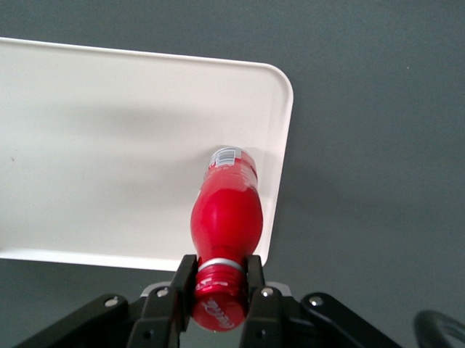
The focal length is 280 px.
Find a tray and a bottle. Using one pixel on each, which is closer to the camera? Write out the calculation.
Tray: at (112, 132), depth ≈ 31.2 cm
Bottle: at (227, 217), depth ≈ 17.4 cm
Depths: 17.4 < 31.2
Closer to the camera: bottle
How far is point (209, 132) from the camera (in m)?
0.314
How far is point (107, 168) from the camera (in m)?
0.329
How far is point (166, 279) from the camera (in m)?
0.392
